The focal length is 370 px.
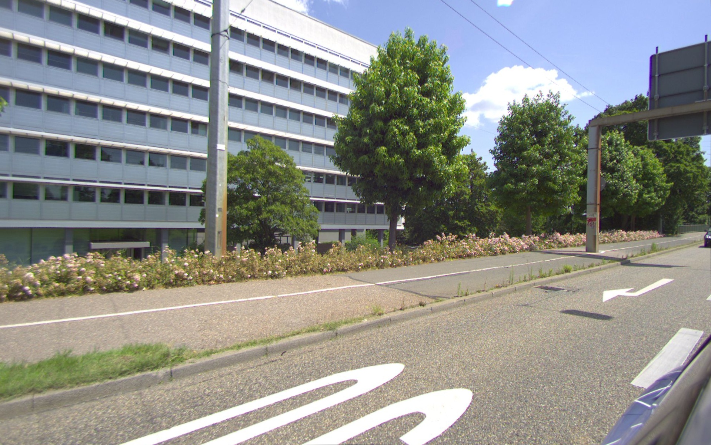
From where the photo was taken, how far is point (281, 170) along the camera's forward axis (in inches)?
922

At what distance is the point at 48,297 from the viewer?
20.0 feet

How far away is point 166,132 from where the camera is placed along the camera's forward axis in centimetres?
3441

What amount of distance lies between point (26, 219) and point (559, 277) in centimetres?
3567

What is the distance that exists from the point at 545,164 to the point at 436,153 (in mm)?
10464

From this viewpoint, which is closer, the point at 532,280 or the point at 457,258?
the point at 532,280

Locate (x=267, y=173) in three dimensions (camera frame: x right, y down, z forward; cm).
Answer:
(-529, -273, 2332)

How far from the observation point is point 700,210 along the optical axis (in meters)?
71.6

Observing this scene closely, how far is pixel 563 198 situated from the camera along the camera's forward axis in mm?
19675

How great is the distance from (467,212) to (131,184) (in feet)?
110

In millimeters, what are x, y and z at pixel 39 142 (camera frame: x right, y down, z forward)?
(-24241, -5659, 28620)

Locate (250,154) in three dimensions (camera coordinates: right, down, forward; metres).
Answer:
(-6.56, -3.98, 24.02)

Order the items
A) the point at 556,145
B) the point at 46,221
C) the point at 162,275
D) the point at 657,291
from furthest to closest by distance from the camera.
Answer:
1. the point at 46,221
2. the point at 556,145
3. the point at 657,291
4. the point at 162,275

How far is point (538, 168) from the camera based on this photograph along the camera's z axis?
18314 mm

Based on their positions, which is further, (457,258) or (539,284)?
(457,258)

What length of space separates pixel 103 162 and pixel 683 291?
3718 cm

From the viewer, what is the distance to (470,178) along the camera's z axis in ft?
121

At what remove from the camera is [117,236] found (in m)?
33.7

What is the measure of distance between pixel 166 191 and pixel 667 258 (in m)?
36.2

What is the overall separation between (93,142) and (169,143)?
5.97 m

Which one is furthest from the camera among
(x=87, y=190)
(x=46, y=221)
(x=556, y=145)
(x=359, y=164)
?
(x=87, y=190)

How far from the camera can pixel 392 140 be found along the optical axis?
11146 mm

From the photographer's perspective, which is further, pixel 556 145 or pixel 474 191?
pixel 474 191
